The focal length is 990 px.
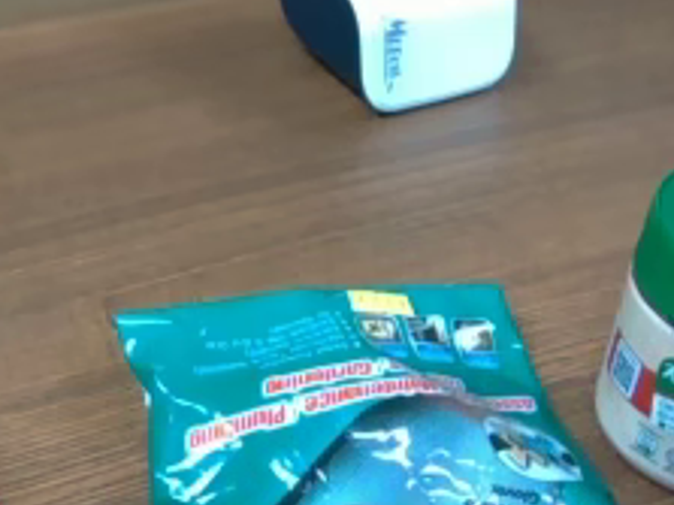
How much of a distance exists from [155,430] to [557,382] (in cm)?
14.3

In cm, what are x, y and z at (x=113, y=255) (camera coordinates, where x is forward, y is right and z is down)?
(40.7, -9.5, 0.1)

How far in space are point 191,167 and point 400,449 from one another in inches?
8.64

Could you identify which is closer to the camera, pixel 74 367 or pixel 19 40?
pixel 74 367

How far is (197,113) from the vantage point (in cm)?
50.5

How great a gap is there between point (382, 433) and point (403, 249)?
136 mm

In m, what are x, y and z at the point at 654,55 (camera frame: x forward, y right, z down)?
(0.561, 0.168, -0.105)

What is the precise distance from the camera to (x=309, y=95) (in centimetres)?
52.3

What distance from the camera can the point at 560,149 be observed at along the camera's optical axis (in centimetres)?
48.0

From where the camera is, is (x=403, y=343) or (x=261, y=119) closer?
(x=403, y=343)

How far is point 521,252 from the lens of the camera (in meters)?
0.414

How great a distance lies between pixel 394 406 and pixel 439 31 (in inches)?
9.74

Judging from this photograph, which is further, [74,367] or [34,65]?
[34,65]

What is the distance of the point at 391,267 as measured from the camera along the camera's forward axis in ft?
1.322

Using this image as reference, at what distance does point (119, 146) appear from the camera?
47.9 centimetres

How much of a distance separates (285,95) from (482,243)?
0.158 metres

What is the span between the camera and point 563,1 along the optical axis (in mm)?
622

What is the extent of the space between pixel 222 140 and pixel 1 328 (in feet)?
0.531

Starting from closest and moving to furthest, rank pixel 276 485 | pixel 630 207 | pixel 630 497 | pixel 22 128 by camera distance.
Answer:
pixel 276 485 → pixel 630 497 → pixel 630 207 → pixel 22 128

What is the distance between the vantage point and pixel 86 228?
1.389 feet

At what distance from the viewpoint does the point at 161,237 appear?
0.418 m

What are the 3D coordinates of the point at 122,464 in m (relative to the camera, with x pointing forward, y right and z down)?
(0.314, -0.071, 0.069)

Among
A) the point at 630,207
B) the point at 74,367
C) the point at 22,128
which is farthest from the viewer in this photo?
the point at 22,128
